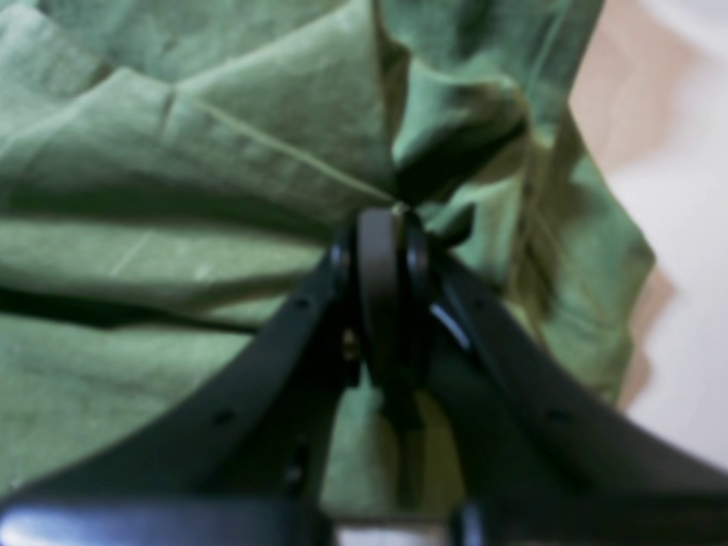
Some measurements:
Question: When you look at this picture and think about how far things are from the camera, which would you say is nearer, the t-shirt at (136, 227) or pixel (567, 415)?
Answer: Pixel (567, 415).

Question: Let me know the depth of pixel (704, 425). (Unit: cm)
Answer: 9.5 cm.

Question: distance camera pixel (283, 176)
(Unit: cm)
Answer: 11.7 cm.

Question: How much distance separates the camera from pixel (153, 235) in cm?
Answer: 12.6 cm.

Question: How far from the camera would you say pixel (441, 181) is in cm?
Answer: 11.5 cm.

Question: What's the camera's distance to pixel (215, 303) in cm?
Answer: 12.3 cm.

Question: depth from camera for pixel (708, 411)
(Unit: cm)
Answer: 9.6 cm.

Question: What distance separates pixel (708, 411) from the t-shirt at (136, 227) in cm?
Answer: 16.2 cm.

